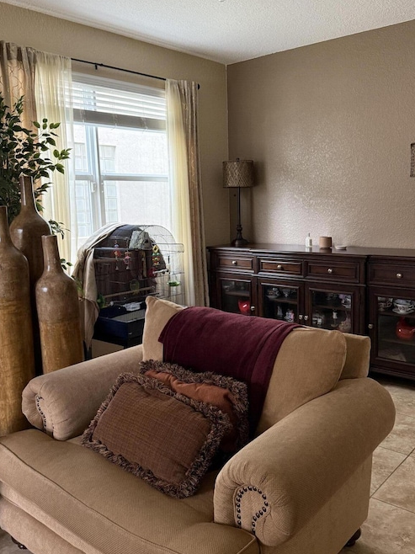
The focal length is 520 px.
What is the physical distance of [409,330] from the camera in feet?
11.7

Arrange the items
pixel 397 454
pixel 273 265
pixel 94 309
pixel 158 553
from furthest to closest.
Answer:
pixel 273 265 → pixel 94 309 → pixel 397 454 → pixel 158 553

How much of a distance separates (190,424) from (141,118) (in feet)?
9.90

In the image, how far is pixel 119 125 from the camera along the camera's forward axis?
3969mm

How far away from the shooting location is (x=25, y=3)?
3.26m

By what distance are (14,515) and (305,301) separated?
2558 millimetres

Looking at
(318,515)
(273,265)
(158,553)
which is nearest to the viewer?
(158,553)

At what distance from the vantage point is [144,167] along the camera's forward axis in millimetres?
4202

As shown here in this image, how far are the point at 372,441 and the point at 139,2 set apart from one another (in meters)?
2.94

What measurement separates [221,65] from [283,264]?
208cm

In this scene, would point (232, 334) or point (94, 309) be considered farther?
point (94, 309)

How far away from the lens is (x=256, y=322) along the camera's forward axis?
2.09m

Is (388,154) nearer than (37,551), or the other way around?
(37,551)

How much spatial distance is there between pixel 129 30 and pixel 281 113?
1460 mm

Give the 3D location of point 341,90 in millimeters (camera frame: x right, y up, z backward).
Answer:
(1080, 1504, -4100)

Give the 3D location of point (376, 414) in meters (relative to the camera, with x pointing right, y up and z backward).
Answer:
(0.59, -0.48, -1.80)

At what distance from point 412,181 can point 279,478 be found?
3.04 m

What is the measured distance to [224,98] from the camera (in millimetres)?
4860

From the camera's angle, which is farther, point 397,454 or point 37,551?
point 397,454

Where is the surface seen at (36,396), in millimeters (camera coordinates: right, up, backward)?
(-675, -470, -2091)

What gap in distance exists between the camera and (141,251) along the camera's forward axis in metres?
3.56

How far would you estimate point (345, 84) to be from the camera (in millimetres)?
4067

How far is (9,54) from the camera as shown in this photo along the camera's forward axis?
3.21 metres
